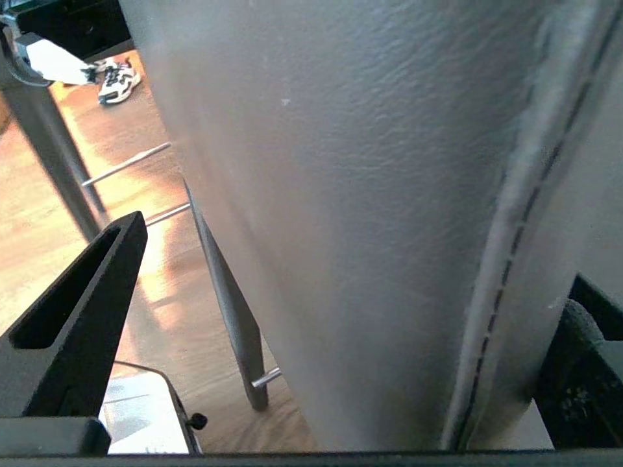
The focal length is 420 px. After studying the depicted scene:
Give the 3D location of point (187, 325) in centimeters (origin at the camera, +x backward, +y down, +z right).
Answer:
(-87.6, 20.0, -26.8)

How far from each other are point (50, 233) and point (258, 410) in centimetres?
89.2

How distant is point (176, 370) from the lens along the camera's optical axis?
81.1 cm

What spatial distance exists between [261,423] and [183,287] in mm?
380

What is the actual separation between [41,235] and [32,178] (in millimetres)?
372

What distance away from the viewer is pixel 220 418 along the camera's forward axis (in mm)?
730

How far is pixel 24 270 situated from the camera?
1.100 m

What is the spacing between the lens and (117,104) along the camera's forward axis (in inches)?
69.24

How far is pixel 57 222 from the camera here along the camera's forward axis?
4.000ft

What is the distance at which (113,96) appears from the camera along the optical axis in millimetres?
1786

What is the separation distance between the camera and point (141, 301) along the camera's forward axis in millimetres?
968

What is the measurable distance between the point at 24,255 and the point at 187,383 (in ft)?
2.422

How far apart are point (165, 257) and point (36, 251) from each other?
0.448 meters

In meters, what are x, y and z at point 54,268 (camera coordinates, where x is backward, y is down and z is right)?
(-1.087, 0.098, -0.709)

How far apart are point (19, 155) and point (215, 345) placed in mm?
1321

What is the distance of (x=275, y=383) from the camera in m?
0.764

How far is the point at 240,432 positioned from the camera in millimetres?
709

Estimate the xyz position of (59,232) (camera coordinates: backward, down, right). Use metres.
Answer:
(-1.188, -0.002, -0.758)
